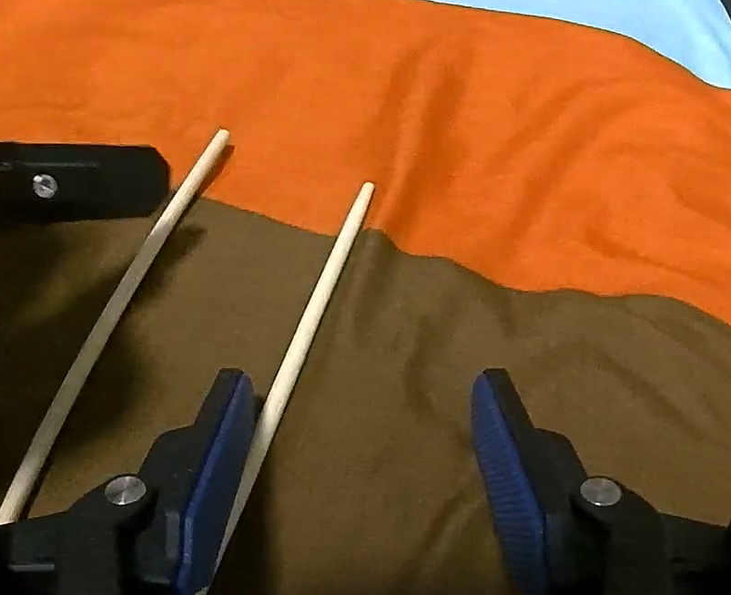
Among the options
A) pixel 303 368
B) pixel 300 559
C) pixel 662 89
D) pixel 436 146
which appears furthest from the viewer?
pixel 662 89

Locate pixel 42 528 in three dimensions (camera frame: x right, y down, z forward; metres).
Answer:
(-0.050, 0.037, 0.071)

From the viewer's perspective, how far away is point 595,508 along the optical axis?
0.075m

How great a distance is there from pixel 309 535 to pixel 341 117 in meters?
0.138

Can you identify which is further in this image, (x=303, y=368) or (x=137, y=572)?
(x=303, y=368)

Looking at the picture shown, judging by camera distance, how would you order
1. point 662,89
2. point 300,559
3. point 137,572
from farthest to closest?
point 662,89, point 300,559, point 137,572

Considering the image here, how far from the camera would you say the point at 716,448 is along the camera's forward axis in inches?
4.72

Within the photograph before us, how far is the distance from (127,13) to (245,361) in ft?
0.686

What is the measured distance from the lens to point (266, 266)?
0.498 feet

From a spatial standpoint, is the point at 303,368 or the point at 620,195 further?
the point at 620,195

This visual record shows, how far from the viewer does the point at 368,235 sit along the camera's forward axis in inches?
6.22

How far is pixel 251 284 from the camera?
0.485 feet

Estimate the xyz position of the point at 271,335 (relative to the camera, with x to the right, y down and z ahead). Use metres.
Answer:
(-0.023, 0.010, 0.138)

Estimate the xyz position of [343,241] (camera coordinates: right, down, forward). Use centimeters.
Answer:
(-0.6, -1.5, 15.3)

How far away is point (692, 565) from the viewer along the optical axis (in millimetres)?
65

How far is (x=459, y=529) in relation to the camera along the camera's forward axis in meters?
0.111

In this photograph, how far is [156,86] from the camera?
20.3 cm

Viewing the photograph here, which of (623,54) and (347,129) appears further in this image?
(623,54)

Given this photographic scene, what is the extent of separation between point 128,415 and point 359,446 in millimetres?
56

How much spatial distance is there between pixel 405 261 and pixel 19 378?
0.367ft

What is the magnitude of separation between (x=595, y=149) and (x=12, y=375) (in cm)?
20.1

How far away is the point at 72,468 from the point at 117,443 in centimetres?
1.3

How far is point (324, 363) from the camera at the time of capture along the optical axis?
134mm
